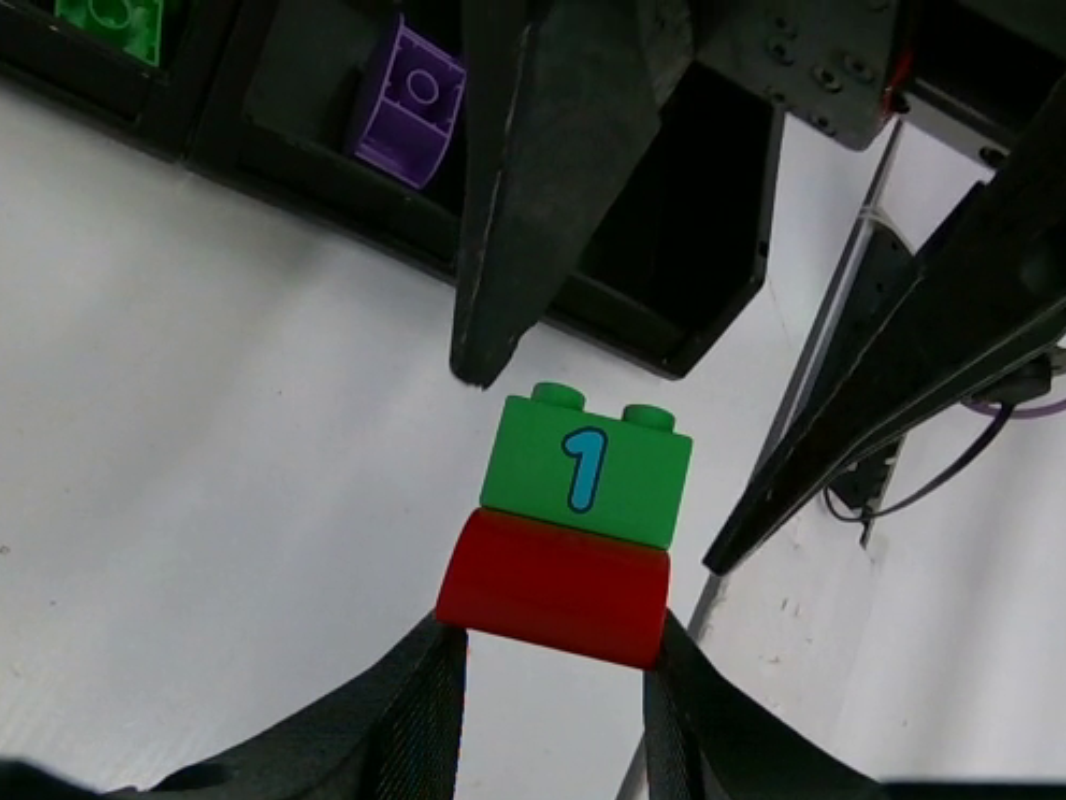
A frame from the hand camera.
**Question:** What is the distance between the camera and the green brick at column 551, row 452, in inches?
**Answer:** It's 5.3 in away.

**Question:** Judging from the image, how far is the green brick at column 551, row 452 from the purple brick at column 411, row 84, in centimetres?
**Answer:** 26.8 cm or so.

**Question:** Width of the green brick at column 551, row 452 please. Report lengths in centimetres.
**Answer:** Maybe 1.9 cm.

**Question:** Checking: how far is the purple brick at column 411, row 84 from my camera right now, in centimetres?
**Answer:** Roughly 33.6 cm.

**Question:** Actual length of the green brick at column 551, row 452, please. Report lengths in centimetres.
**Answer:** It's about 3.1 cm long.

